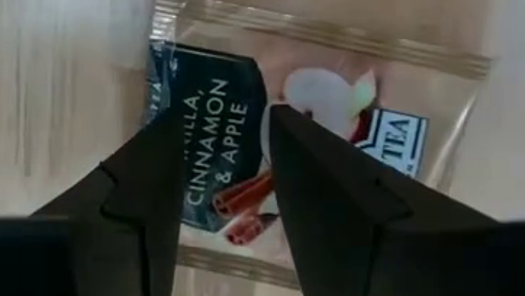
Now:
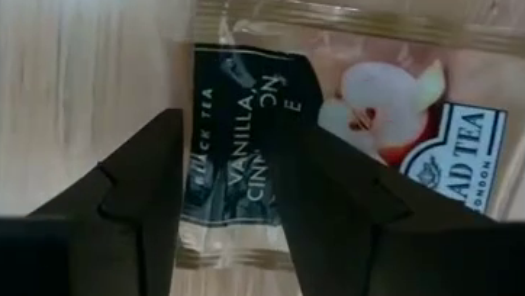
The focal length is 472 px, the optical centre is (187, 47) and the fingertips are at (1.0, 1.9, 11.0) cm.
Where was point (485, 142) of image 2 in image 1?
[409, 147]
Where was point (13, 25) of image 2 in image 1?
out of view
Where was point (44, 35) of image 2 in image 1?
[4, 64]
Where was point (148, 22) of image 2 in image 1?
[100, 50]
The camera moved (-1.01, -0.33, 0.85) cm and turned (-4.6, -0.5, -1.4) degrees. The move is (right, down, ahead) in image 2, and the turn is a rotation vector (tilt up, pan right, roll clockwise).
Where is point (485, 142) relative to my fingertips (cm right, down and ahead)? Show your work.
Match in image 1: (409, 147)
Lens distortion: small
With the camera's turn undone = (409, 147) rotated by (4.6, 0.5, 1.4) degrees = (409, 114)
Parallax in x = 409 - 485 = -76 px
Pixels from centre = 409 - 187 = 222 px
Depth = (focal length * move right - pixels from centre * move ahead) / parallax = (472 * (-1.01) - 222 * 0.85) / (-76) = (-476.72 - 188.7) / (-76) = -665.42 / (-76) = 8.8 cm
Right of the camera = (x - centre x) * depth / focal length = (485 - 187) * 8.8 / 472 = 5.6 cm
Down from the camera = (y - centre y) * depth / focal length = (142 - 47) * 8.8 / 472 = 1.8 cm
From the fingertips = (right, down, depth) - fingertips = (5.6, 1.8, 8.8) - (1.0, 1.9, 11.0) = (4.6, -0.1, -2.2) cm
Would closing now pinch that exact spot? maybe
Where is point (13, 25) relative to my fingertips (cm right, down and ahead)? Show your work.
Match in image 1: out of view, so can't triangulate
Depth ~ 9.1 cm
Right of the camera = (x - centre x) * depth / focal length = (13 - 187) * 9.1 / 472 = -3.4 cm
Down from the camera = (y - centre y) * depth / focal length = (25 - 47) * 9.1 / 472 = -0.4 cm
From the fingertips = (right, down, depth) - fingertips = (-3.4, -0.4, 9.1) - (1.0, 1.9, 11.0) = (-4.4, -2.3, -1.9) cm
Would closing now pinch that exact spot? no
